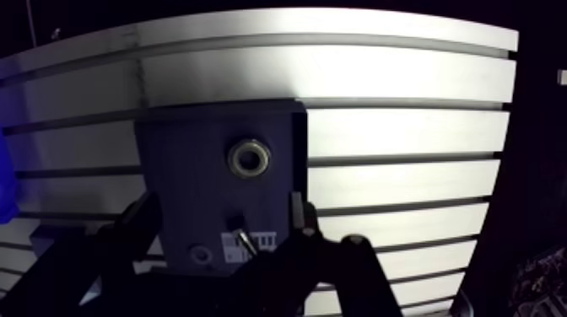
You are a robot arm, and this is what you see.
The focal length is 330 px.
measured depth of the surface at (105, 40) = 22 centimeters
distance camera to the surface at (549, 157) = 132 centimeters
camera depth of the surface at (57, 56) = 22 centimeters
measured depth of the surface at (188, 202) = 27 centimeters
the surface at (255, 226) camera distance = 28 centimeters
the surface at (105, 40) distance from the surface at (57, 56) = 5 centimeters
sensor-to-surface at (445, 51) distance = 23 centimeters
